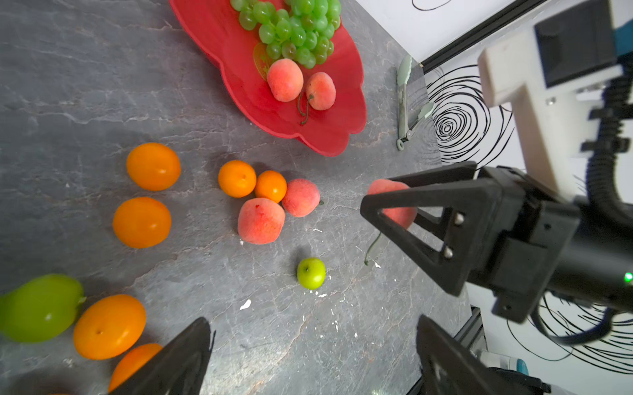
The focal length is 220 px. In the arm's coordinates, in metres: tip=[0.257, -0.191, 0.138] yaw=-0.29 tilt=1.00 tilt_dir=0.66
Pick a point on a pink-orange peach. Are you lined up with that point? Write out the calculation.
Pink-orange peach: pixel (284, 77)
Spot straight below the gripper: (211, 297)
Offset right in the picture ≈ 0.038 m
Offset up in the picture ≈ 0.211 m
Picture right, in the arm's axes = (cos(yaw), sin(yaw)) = (cos(-0.29), sin(-0.29)) = (0.958, -0.286)
Picture up, in the arm's axes = (-sin(yaw), cos(yaw)) = (0.286, 0.958)
Move = offset right × picture right + offset up × picture up = 0.038 × (0.958, -0.286) + 0.211 × (0.286, 0.958) = (0.097, 0.191) m
Target = tip + move = (0.257, -0.191) + (0.097, 0.191) = (0.354, 0.000) m
Length of the move = √(0.097² + 0.191²) = 0.214 m
Lined up (within 0.02 m)? 0.214 ≥ 0.02, so no
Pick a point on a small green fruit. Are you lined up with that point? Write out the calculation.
Small green fruit: pixel (311, 270)
Spot straight below the gripper: (211, 297)
Offset right in the picture ≈ 0.090 m
Offset up in the picture ≈ 0.020 m
Picture right, in the arm's axes = (cos(yaw), sin(yaw)) = (cos(-0.29), sin(-0.29)) = (0.958, -0.286)
Picture up, in the arm's axes = (-sin(yaw), cos(yaw)) = (0.286, 0.958)
Move = offset right × picture right + offset up × picture up = 0.090 × (0.958, -0.286) + 0.020 × (0.286, 0.958) = (0.092, -0.007) m
Target = tip + move = (0.257, -0.191) + (0.092, -0.007) = (0.349, -0.198) m
Length of the move = √(0.092² + (-0.007)²) = 0.092 m
Lined up (within 0.02 m)? 0.092 ≥ 0.02, so no
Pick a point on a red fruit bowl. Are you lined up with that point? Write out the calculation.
Red fruit bowl: pixel (234, 48)
Spot straight below the gripper: (211, 297)
Offset right in the picture ≈ -0.008 m (measured parallel to the ground, though from here the point appears right of the landing spot)
Offset up in the picture ≈ 0.243 m
Picture right, in the arm's axes = (cos(yaw), sin(yaw)) = (cos(-0.29), sin(-0.29)) = (0.958, -0.286)
Picture up, in the arm's axes = (-sin(yaw), cos(yaw)) = (0.286, 0.958)
Move = offset right × picture right + offset up × picture up = -0.008 × (0.958, -0.286) + 0.243 × (0.286, 0.958) = (0.062, 0.235) m
Target = tip + move = (0.257, -0.191) + (0.062, 0.235) = (0.319, 0.044) m
Length of the move = √(0.062² + 0.235²) = 0.243 m
Lined up (within 0.02 m)? 0.243 ≥ 0.02, so no
